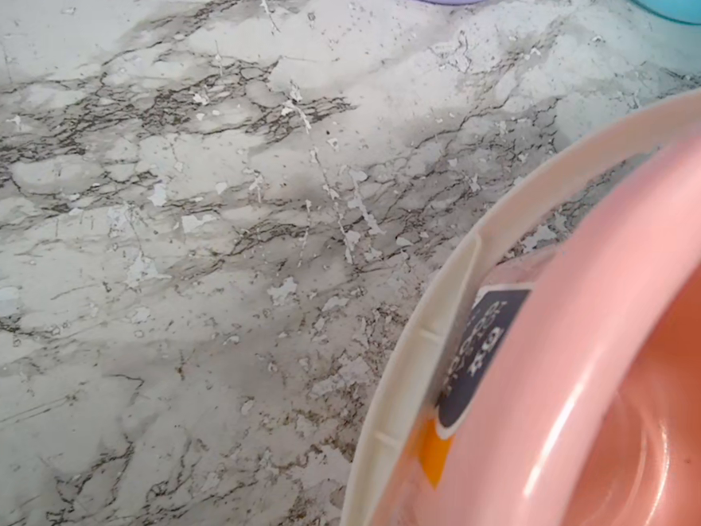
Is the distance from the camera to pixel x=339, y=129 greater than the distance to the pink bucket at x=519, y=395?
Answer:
Yes.
